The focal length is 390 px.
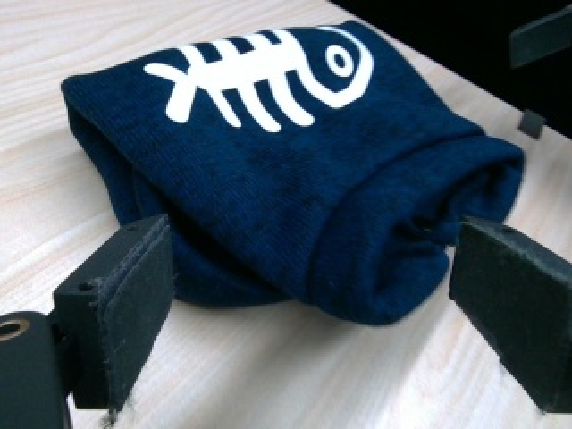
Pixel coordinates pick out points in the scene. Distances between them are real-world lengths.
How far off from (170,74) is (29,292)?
0.109 m

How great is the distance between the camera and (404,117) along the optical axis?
204 millimetres

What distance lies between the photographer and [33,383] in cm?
5.0

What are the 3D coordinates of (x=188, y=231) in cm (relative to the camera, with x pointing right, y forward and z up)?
(-3.7, 14.8, -0.7)

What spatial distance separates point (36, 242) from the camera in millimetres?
162

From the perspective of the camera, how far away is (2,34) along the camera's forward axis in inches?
9.69

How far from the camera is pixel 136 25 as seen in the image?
0.294 metres

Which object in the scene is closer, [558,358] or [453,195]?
[558,358]

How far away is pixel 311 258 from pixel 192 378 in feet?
0.211

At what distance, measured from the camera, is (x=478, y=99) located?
365 mm

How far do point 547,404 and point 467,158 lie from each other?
139 millimetres

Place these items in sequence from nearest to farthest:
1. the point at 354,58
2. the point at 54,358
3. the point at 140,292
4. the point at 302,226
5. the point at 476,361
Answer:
the point at 54,358
the point at 140,292
the point at 302,226
the point at 476,361
the point at 354,58

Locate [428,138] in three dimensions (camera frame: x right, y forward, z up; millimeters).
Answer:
(72, 198, 39)

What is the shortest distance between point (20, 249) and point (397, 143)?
0.573 ft

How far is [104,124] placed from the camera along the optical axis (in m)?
0.150

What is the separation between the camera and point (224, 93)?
187 millimetres

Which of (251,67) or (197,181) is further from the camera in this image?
(251,67)

